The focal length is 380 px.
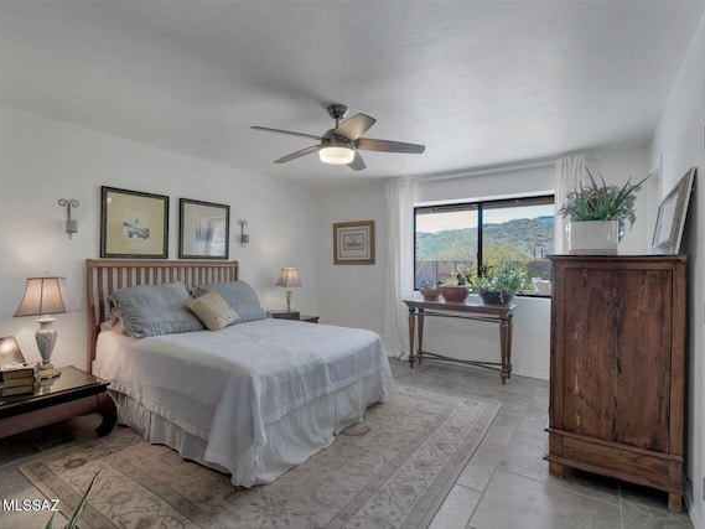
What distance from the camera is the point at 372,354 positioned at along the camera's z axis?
321 cm

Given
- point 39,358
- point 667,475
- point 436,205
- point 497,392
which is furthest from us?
point 436,205

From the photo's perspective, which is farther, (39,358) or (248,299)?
(248,299)

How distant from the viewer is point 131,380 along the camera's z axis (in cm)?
278

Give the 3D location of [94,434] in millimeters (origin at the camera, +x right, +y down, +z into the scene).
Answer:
(-1846, 1216, 2712)

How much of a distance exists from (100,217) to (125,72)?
1.56m

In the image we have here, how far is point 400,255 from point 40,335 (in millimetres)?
3690

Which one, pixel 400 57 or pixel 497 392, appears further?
pixel 497 392

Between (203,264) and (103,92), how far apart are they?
198 centimetres

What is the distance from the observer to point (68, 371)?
288 centimetres

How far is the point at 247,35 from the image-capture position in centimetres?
192

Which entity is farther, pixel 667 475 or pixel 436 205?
pixel 436 205

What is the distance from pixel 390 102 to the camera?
2.67 m

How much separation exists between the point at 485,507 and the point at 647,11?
2.51 metres

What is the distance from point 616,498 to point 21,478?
3.30 m

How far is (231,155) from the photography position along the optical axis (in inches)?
157

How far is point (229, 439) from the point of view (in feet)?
6.99

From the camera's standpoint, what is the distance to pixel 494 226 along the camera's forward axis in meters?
4.59

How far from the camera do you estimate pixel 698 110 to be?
186 centimetres

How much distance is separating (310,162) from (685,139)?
3.16 metres

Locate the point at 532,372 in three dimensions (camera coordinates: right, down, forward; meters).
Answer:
(1.97, 1.18, 4.19)

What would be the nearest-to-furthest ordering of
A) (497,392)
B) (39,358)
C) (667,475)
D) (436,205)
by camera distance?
(667,475)
(39,358)
(497,392)
(436,205)

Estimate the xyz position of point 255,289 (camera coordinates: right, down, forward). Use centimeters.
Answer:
(-123, 32, 485)
